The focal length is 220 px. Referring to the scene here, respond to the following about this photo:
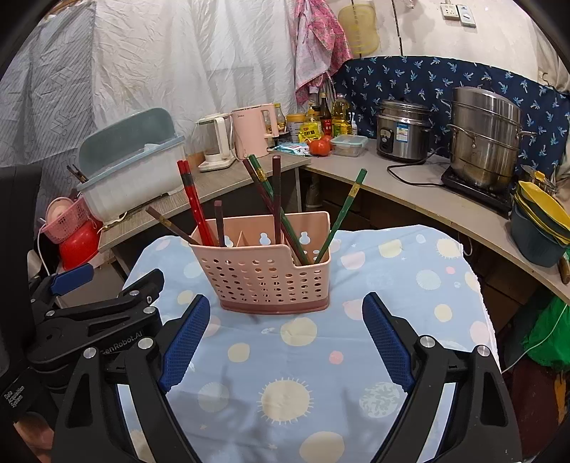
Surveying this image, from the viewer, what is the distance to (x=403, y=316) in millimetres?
295

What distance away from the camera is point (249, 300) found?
0.334 meters

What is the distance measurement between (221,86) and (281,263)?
3.233 feet

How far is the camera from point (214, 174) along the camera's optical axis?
80.0 cm

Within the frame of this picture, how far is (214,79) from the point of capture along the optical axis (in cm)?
79.1

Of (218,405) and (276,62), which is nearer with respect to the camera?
(218,405)

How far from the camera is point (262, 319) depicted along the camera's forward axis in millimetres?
337

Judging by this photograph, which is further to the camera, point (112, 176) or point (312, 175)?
point (312, 175)

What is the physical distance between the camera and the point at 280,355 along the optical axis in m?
0.285

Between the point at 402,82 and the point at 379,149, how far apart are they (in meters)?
0.448

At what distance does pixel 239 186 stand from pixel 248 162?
0.438m

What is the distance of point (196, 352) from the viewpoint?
0.294 m

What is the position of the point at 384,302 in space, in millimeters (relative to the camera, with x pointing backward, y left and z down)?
(-322, -158, 102)

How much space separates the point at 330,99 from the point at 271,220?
104.4 cm

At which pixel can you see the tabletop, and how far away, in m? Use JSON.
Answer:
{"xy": [410, 271], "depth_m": 0.357}

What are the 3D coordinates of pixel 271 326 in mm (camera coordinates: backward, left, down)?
(-324, 23, 135)

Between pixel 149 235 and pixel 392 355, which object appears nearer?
pixel 392 355

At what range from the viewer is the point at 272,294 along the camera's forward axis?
0.318 metres
